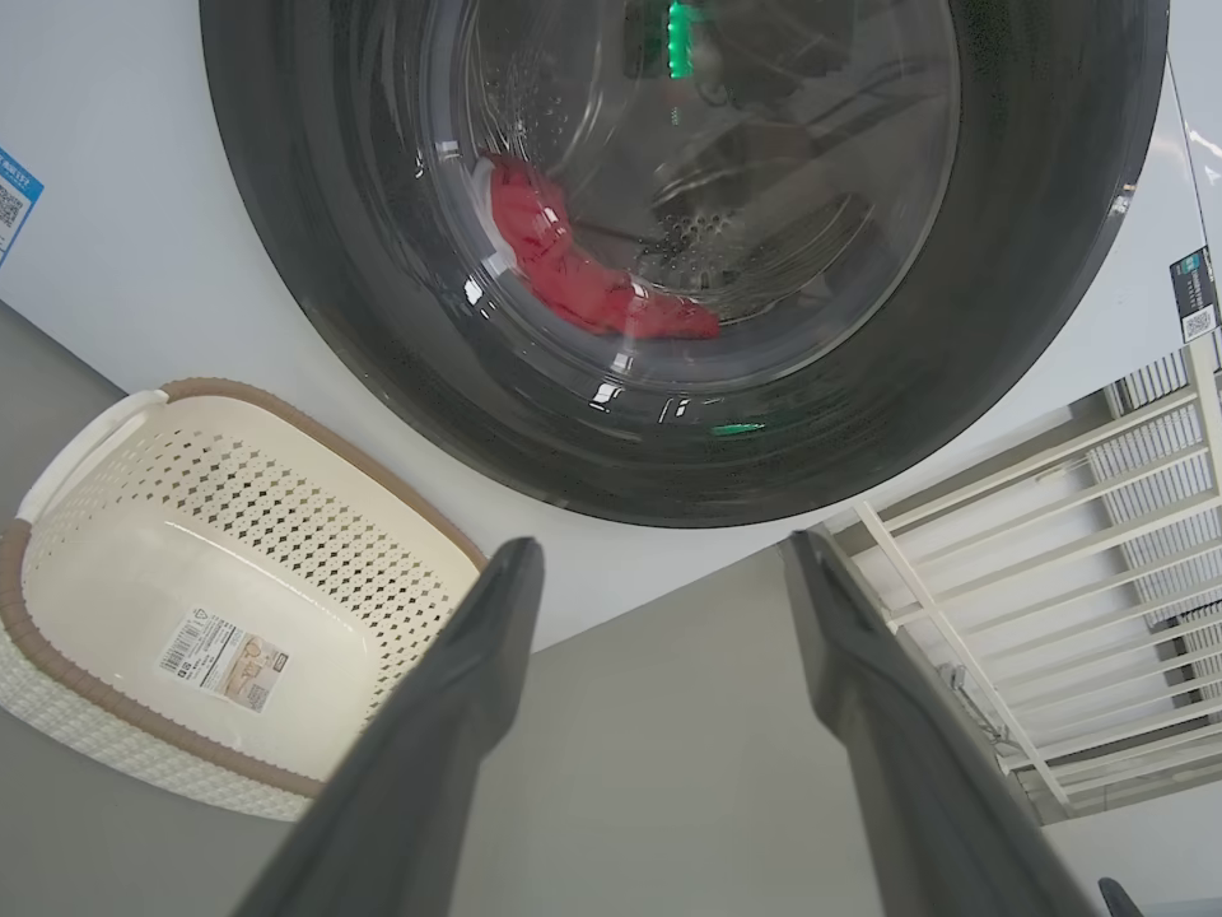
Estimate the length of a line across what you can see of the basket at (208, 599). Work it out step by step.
Actual size ≈ 24.9 cm
Edge pixels: (101, 760), (323, 428)
Size in the image = √((323 − 101)² + (760 − 428)²) = 399 px
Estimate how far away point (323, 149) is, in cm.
33.9
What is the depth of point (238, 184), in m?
0.342
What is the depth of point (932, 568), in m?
1.962
